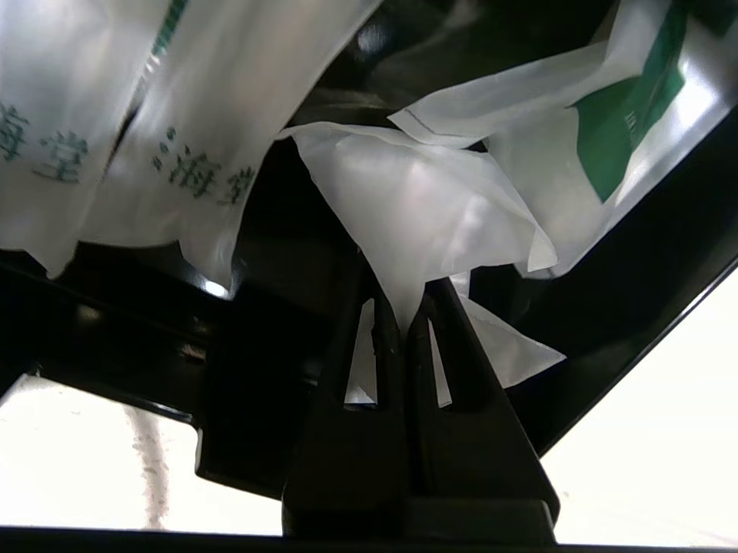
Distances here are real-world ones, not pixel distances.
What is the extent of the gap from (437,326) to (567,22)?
78 mm

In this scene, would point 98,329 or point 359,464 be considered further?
point 98,329

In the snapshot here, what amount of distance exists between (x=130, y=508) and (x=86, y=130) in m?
0.152

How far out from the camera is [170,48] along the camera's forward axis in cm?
9.5

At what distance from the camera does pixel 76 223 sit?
0.105 meters

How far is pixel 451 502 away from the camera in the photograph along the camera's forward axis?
6.6 cm

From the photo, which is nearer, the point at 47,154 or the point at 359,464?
the point at 359,464

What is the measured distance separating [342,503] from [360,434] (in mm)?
13

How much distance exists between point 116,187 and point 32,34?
0.101ft

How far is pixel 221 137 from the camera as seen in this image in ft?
0.337

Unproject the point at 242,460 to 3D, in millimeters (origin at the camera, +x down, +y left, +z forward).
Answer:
(46, 32, 122)

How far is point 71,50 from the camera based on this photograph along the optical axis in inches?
3.57

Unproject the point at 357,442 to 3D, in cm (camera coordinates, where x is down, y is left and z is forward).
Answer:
(2.6, 0.2, 7.7)

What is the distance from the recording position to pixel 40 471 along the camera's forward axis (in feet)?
0.558

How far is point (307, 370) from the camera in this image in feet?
0.517

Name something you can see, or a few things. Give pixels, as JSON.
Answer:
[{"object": "green label", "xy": [600, 115]}]

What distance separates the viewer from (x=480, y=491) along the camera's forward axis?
7.2cm

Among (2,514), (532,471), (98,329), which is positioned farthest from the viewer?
(2,514)
